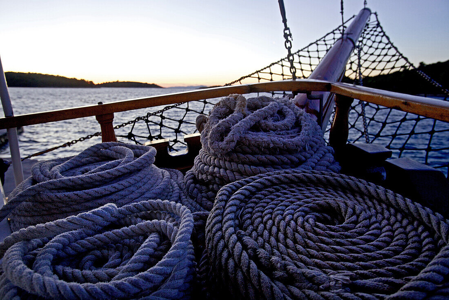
### From the camera, how far is the wooden spar seen at (334, 67)? In metres, please. Answer in JSON.
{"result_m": 2.98}

### Please verify whether the lens is less than 0.6 meters from the coiled rope seen at (254, 144). Answer in JSON.
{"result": false}

### Check whether the distance from the camera to pixel (375, 191) is below 0.72 meters. Answer in JSON.
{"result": false}

### Depth-wise, pixel (38, 240) or pixel (221, 143): which comes first? Answer in JSON.
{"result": "pixel (38, 240)"}

### How far is pixel (224, 174) from me, looking through this camera? In metres, please. Answer in JSON.
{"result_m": 1.36}

